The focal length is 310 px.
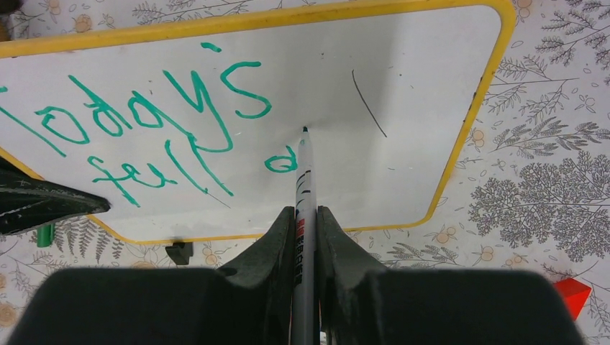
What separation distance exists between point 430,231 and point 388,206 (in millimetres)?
77

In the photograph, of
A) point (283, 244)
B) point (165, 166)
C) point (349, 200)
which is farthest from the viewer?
point (349, 200)

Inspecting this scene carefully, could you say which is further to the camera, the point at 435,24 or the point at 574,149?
the point at 574,149

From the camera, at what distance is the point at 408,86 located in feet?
0.540

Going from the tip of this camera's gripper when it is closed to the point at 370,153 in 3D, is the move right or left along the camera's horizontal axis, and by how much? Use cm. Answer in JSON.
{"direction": "right", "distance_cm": 4.3}

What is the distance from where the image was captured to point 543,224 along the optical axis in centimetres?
30.3

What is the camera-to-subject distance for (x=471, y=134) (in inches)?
11.91

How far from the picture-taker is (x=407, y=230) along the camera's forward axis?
1.029 feet

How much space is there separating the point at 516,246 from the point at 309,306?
296 mm

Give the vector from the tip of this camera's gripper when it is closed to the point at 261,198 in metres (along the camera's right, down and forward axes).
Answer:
(-0.037, -0.001, 0.100)

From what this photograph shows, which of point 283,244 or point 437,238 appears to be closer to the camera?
point 283,244

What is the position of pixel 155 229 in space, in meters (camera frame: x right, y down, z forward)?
(-0.142, 0.050, 0.288)

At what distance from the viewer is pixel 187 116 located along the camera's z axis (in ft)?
0.581

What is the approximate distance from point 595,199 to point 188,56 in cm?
37.6

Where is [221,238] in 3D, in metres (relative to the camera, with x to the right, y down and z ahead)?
(-0.086, 0.062, 0.308)

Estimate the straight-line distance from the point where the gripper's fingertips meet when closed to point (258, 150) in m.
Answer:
0.072

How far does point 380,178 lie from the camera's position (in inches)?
9.12

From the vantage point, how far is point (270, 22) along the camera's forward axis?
13.5cm

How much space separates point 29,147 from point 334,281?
226 mm

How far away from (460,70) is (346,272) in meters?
0.131

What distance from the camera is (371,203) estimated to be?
261 millimetres

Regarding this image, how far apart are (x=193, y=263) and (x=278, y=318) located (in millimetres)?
294

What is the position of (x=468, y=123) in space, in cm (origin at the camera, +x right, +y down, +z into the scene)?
(9.7, -3.2, 18.7)

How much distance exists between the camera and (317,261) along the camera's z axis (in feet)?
0.366

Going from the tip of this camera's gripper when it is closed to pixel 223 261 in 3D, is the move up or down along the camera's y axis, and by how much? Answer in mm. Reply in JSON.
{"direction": "down", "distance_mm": 74}

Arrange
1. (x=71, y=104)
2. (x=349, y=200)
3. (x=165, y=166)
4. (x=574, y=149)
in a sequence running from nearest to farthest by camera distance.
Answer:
(x=71, y=104), (x=165, y=166), (x=349, y=200), (x=574, y=149)

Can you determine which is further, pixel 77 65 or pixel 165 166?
pixel 165 166
